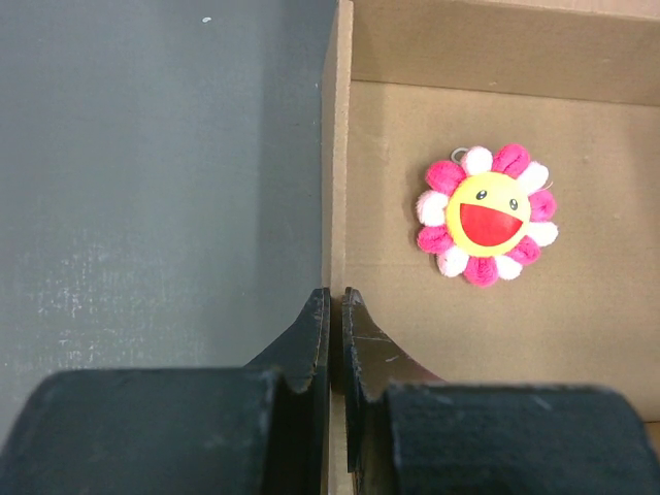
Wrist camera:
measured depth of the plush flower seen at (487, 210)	182 millimeters
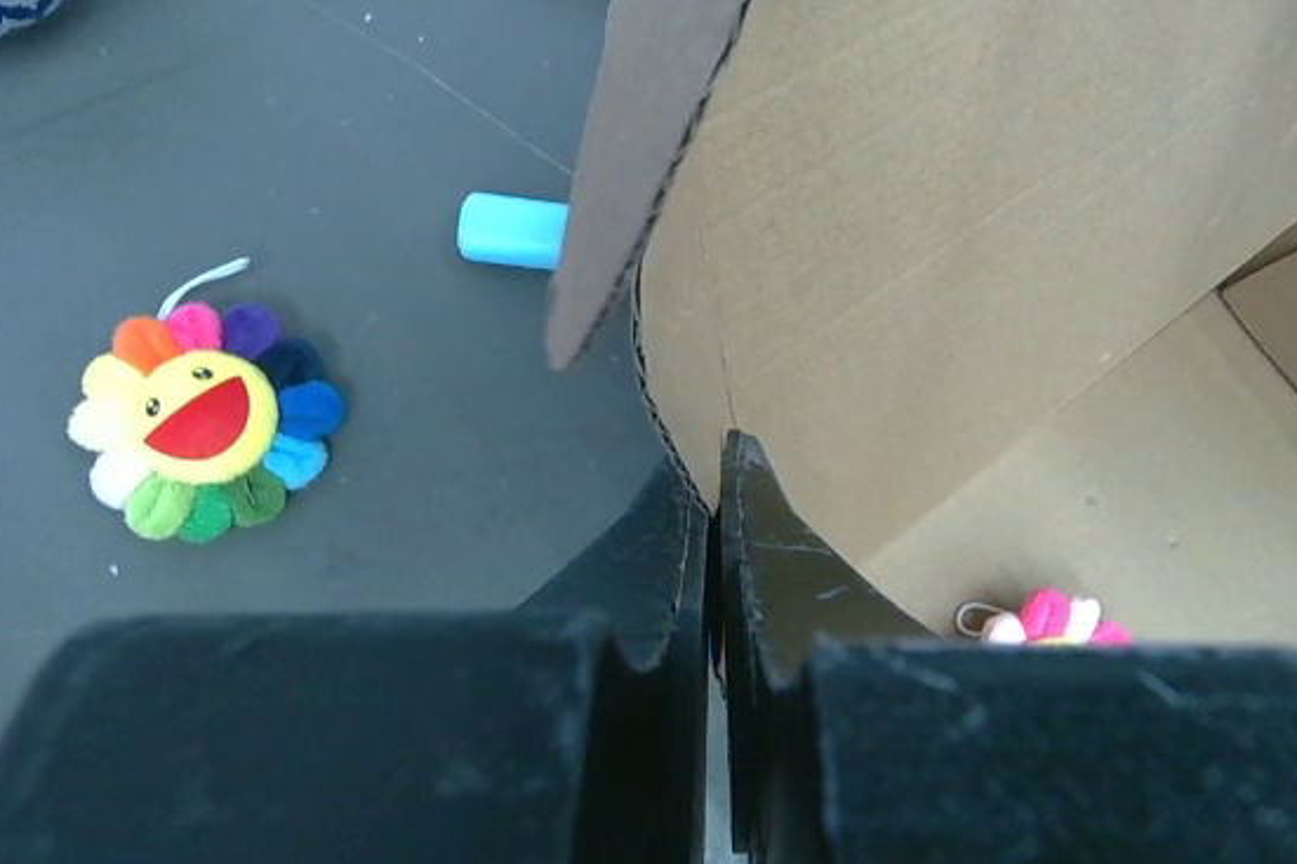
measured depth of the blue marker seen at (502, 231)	308 millimeters
